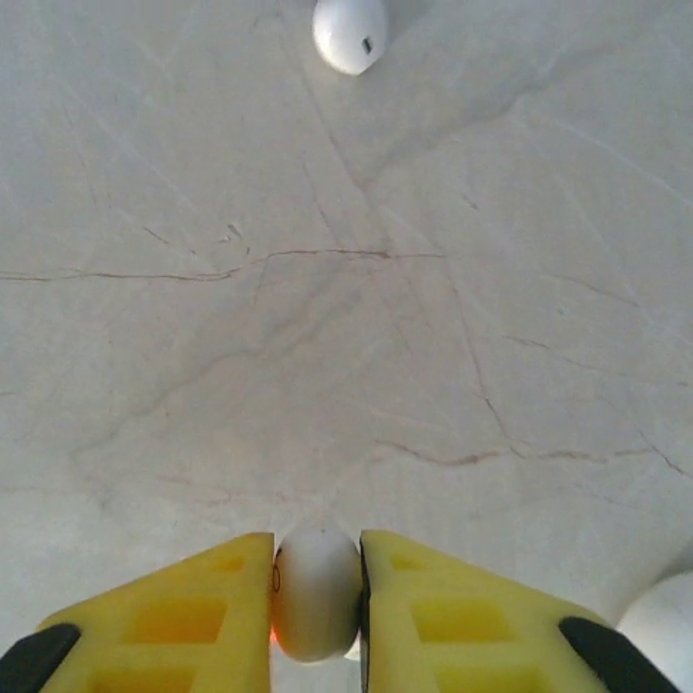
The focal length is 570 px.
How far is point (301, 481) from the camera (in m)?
0.137
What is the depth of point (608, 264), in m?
0.134
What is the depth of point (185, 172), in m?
0.128
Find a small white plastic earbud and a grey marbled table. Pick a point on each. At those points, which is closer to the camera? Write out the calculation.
Small white plastic earbud: pixel (315, 598), depth ~ 8.2 cm
Grey marbled table: pixel (288, 289), depth ~ 13.2 cm
Comparison: 8.2 < 13.2
Answer: small white plastic earbud
